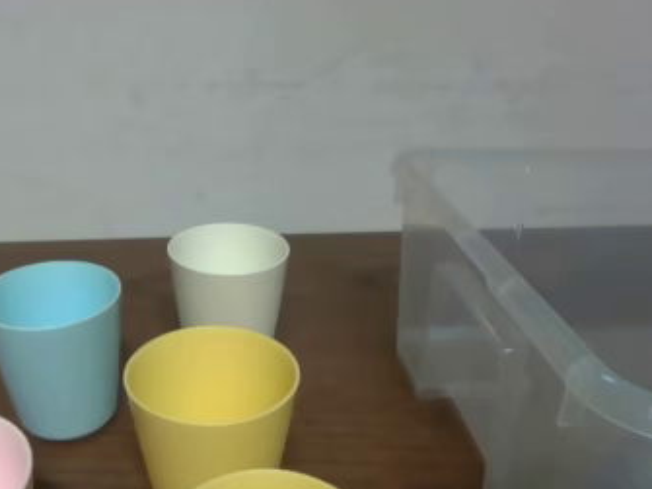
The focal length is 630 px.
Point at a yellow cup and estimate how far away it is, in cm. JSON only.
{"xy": [211, 376], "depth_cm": 31.8}
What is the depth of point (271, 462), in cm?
28.7
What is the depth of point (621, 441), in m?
0.20
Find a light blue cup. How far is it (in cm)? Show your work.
Pixel: (45, 306)
Edges: (47, 262), (47, 437)
Apparent size = 437 − 262 = 175 px
Real size ≈ 9.9 cm
Distance from the camera = focal length × real size ÷ apparent size = 630 × 9.9 ÷ 175 = 35.6 cm
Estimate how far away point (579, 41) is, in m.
0.54
